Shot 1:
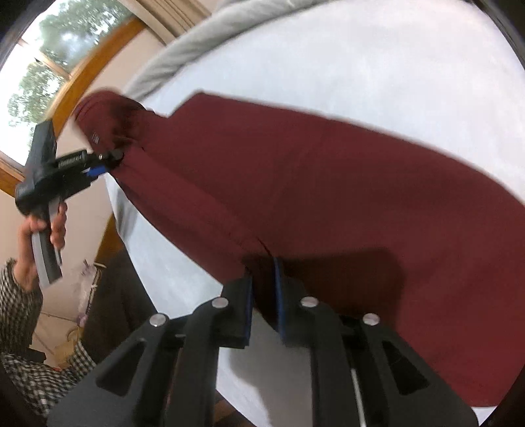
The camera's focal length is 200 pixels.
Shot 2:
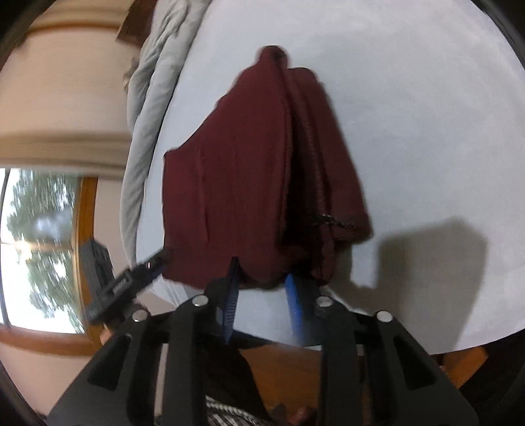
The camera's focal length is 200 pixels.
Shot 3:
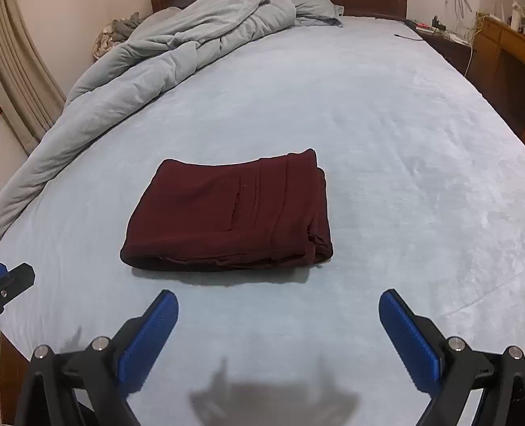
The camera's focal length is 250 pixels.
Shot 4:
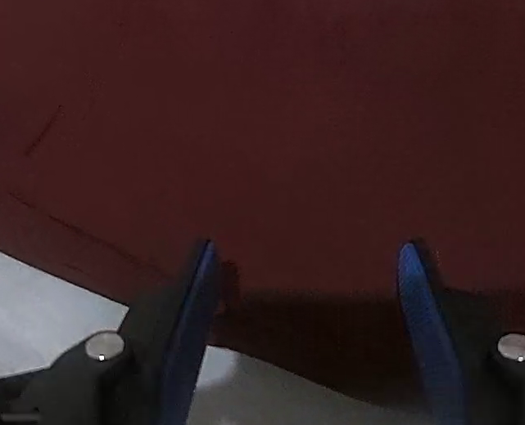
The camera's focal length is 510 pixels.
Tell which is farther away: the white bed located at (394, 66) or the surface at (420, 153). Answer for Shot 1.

The white bed located at (394, 66) is the more distant one.

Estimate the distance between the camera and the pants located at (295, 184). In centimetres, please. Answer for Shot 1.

I'd say 15.7 centimeters.

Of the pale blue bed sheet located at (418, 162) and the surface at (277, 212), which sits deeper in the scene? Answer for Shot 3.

The more distant is the pale blue bed sheet located at (418, 162).

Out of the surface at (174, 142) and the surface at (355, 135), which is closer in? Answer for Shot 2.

That would be the surface at (355, 135).

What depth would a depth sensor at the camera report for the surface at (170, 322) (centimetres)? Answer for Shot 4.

Around 9.3 centimeters.

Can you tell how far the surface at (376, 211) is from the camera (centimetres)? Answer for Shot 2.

The depth is 11.3 centimeters.

